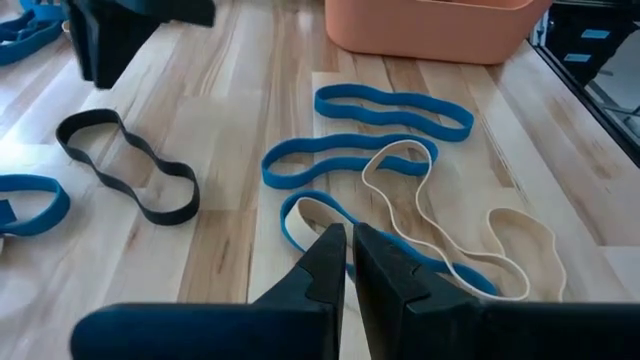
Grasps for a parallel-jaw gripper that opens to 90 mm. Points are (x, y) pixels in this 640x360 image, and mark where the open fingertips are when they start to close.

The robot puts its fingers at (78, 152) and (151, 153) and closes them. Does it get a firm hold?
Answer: No

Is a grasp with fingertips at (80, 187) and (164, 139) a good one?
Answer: Yes

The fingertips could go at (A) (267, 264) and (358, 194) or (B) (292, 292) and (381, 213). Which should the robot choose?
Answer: A

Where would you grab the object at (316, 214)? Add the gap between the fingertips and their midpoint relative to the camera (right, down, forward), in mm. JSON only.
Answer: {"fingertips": [[270, 243], [344, 196]], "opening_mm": 69, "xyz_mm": [-9, 26, 238]}

